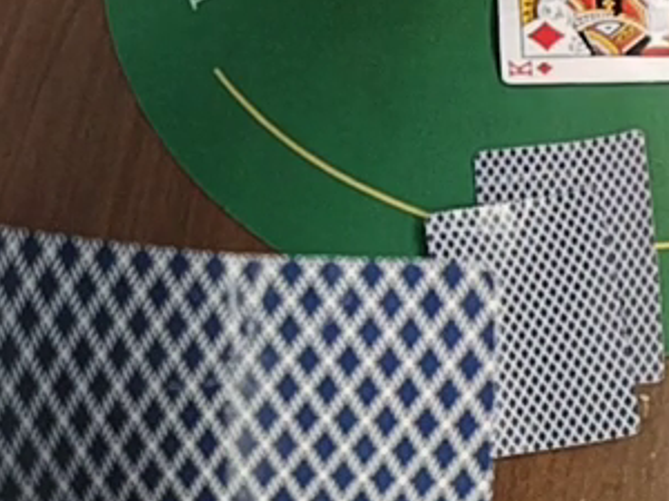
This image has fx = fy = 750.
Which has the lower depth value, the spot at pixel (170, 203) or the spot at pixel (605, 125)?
the spot at pixel (605, 125)
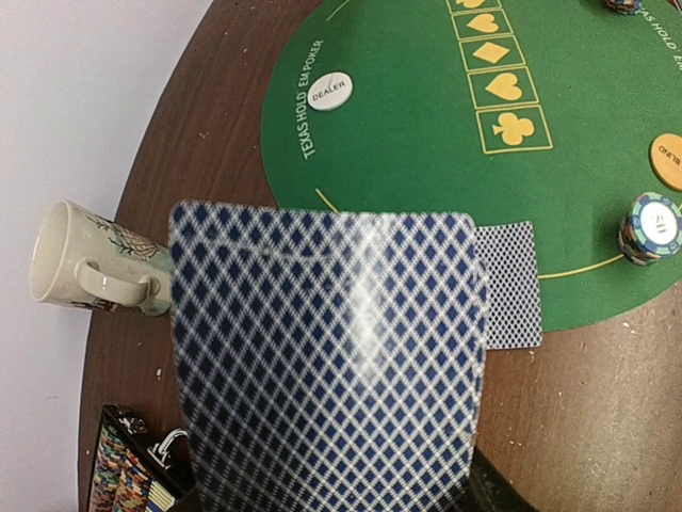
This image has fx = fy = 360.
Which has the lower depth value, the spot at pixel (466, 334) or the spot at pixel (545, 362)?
the spot at pixel (466, 334)
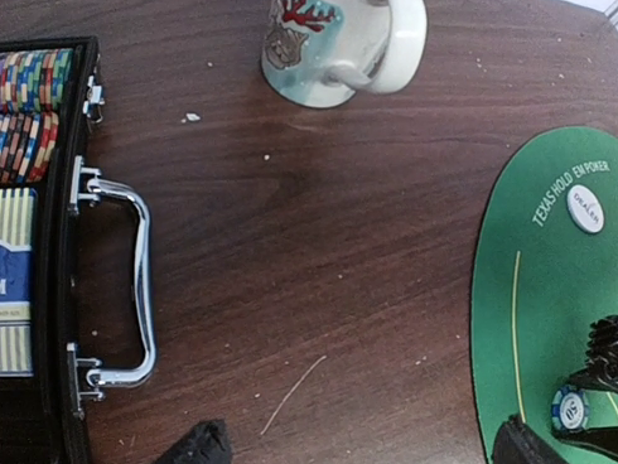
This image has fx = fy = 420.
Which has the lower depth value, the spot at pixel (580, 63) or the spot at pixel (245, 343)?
the spot at pixel (245, 343)
